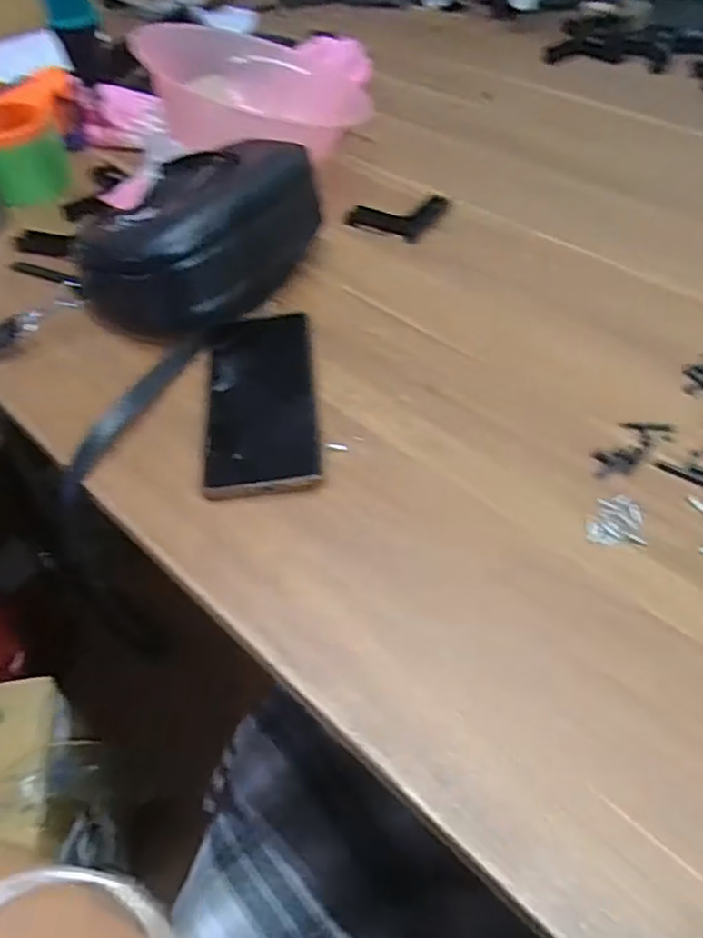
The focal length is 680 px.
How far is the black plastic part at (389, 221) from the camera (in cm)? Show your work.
Endpoints: (344, 221), (450, 206)
True span ~ 9.7 cm
Span in the image = sqrt((450 - 344)**2 + (221 - 206)**2) = 107 px
Depth = focal length * true span / span in the image = 680 * 9.7 / 107 = 61.6 cm
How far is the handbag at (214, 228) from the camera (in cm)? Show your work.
Endpoints: (79, 241), (313, 241)
True span ~ 18.6 cm
Span in the image = 313 - 79 = 234 px
Depth = focal length * true span / span in the image = 680 * 18.6 / 234 = 54.1 cm
